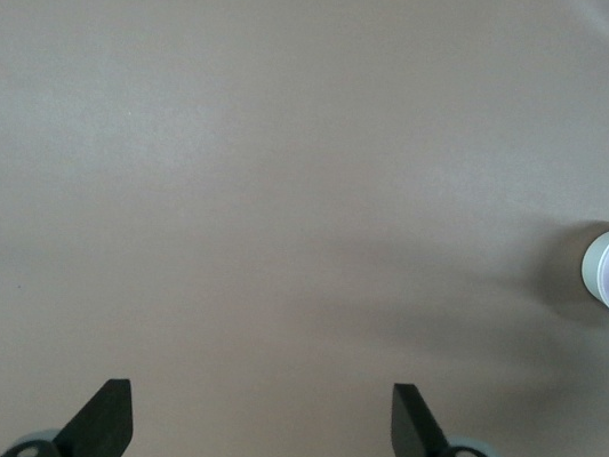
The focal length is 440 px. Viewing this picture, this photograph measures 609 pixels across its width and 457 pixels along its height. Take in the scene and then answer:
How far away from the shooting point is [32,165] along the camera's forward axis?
0.519 meters

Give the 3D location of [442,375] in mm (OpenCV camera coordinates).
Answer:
(181, 193, 581)

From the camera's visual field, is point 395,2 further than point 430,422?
Yes

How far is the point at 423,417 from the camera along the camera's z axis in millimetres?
125

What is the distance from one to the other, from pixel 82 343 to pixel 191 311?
14.3 centimetres

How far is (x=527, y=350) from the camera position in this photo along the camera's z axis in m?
0.588

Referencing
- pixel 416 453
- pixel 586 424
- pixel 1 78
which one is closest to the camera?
pixel 416 453

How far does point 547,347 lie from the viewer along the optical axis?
0.590 meters

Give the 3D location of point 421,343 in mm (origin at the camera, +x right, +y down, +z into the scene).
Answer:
(151, 150, 575)

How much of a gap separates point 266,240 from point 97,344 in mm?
250

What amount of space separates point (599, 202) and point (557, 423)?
0.984ft

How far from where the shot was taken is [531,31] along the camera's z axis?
55.5cm

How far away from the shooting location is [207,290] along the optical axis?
0.548 metres

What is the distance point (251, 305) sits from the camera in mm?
554

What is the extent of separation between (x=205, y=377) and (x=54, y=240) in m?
0.252

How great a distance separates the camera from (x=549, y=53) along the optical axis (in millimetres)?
559

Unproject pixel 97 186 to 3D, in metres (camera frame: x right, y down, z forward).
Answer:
(-0.250, -0.050, 0.527)

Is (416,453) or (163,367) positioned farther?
(163,367)

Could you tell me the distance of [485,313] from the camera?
22.81 inches

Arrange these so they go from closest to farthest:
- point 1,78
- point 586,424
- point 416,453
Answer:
point 416,453 → point 1,78 → point 586,424

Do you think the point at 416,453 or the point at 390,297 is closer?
the point at 416,453

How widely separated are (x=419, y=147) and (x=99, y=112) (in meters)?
0.389

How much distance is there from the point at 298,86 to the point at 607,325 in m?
0.511
